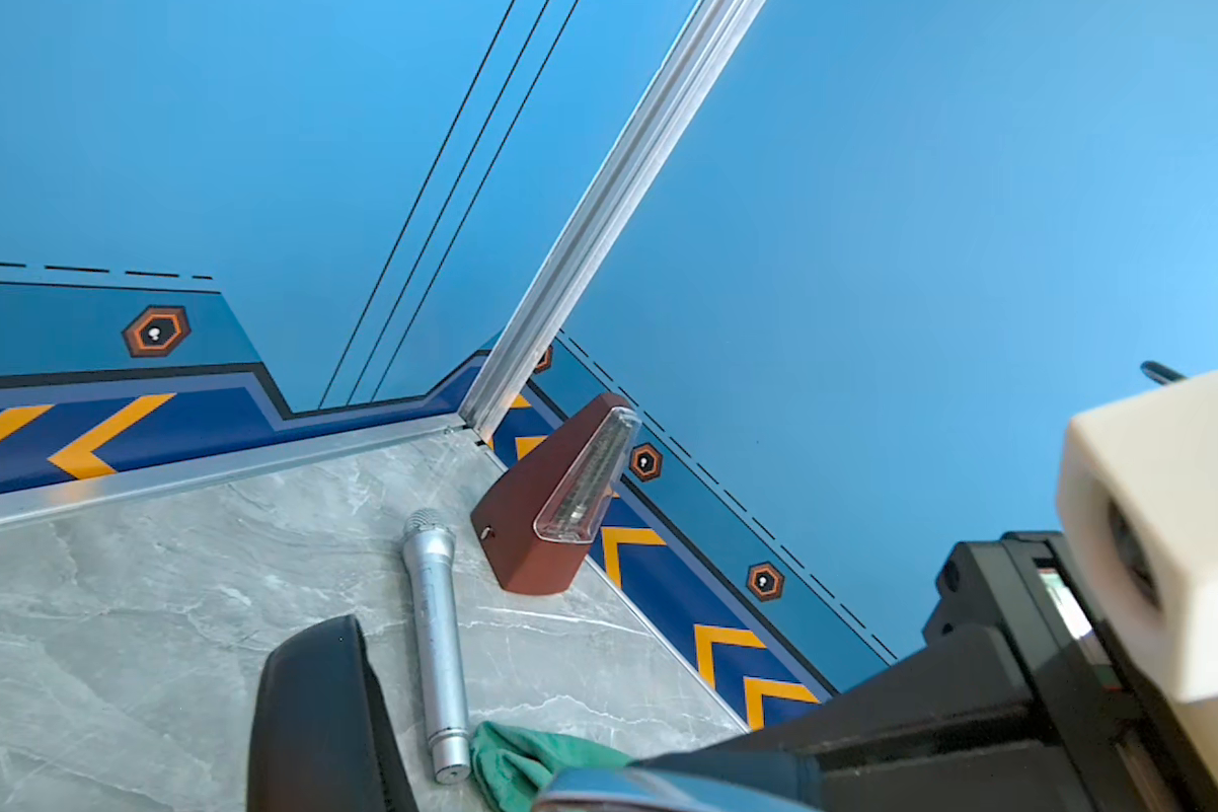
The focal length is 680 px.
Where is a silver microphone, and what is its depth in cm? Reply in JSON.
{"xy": [431, 539], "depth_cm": 60.4}
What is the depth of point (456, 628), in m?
0.569
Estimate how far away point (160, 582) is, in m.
0.470
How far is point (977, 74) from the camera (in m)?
0.649
